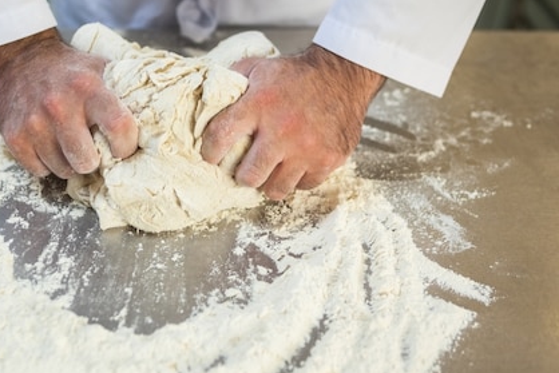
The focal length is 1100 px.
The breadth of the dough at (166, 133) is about 0.7 ft.
